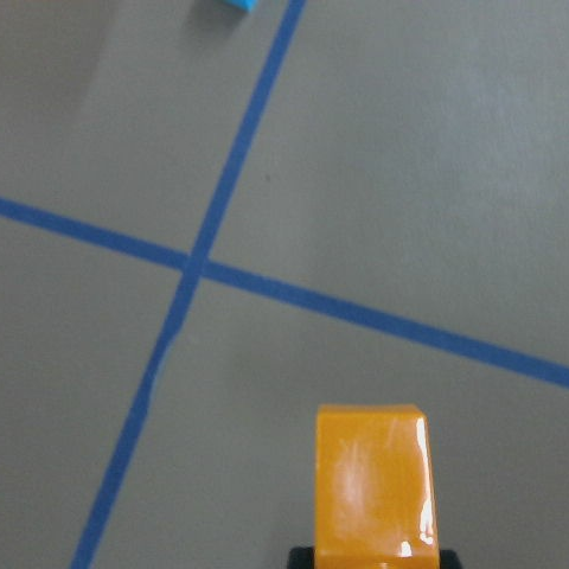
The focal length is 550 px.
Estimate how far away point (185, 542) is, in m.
0.25
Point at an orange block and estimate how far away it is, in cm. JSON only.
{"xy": [376, 500], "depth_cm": 14.6}
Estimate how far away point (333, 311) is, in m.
0.28
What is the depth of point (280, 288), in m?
0.28
